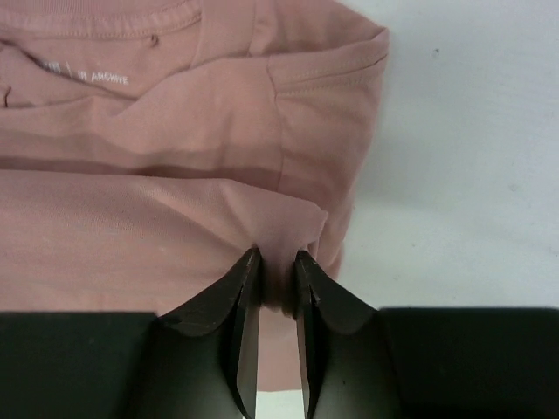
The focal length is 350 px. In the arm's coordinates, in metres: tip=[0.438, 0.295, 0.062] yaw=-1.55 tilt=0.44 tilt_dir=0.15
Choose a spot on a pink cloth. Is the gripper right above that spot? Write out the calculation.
Pink cloth: at (179, 134)
Spot straight below the gripper: (276, 256)
Offset right in the image ≈ -0.050 m
Offset up in the image ≈ 0.044 m
Image right, in the arm's axes = (cos(yaw), sin(yaw)) = (cos(-1.55), sin(-1.55)) = (0.021, -1.000)
Image up, in the arm's axes = (-sin(yaw), cos(yaw)) = (1.000, 0.021)
Move = offset right × image right + offset up × image up = -0.050 × (0.021, -1.000) + 0.044 × (1.000, 0.021) = (0.043, 0.051) m
Target = tip + move = (0.438, 0.295) + (0.043, 0.051) = (0.481, 0.346) m
Length of the move = √(0.043² + 0.051²) = 0.067 m
Lined up (within 0.02 m)? 0.067 ≥ 0.02, so no
